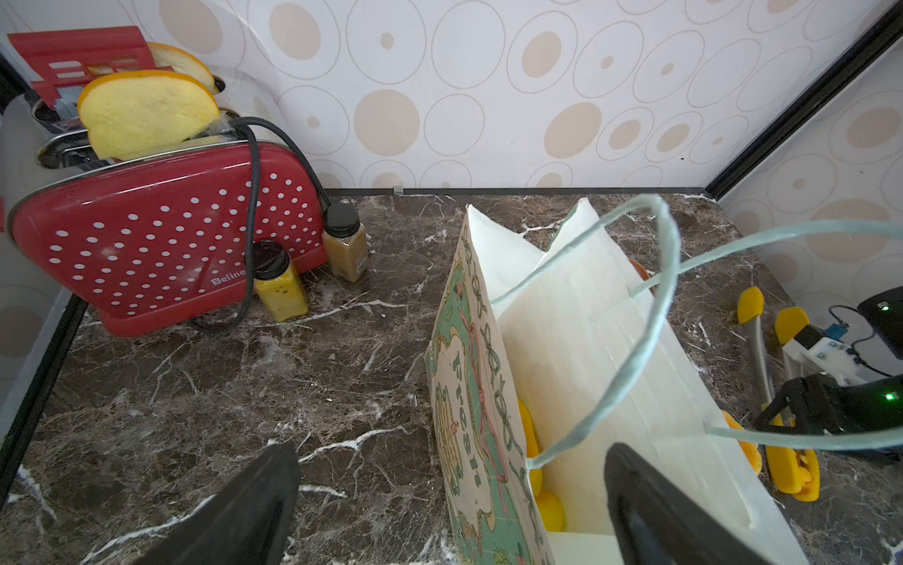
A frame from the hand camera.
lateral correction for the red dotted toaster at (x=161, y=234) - left: 273 mm
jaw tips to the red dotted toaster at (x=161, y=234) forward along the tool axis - 226 mm
